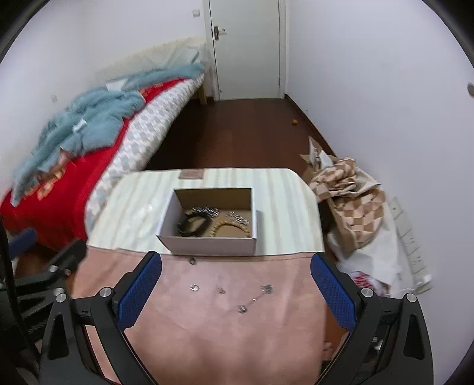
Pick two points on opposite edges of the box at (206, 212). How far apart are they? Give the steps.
True span ~ 14.2 cm
Edges: (206, 188), (206, 255)
Span in the image = 255 - 188 = 67 px
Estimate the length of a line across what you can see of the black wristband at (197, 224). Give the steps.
True span ~ 7.4 cm
Edges: (177, 224), (210, 224)
Span in the image = 210 - 177 = 33 px
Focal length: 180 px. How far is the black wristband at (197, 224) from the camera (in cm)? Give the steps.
Distance = focal length * true span / span in the image = 180 * 7.4 / 33 = 40.4 cm
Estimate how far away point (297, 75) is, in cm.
155.6
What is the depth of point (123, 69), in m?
1.533
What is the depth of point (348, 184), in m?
0.689
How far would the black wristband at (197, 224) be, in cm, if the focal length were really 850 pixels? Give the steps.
Distance = focal length * true span / span in the image = 850 * 7.4 / 33 = 190.6 cm
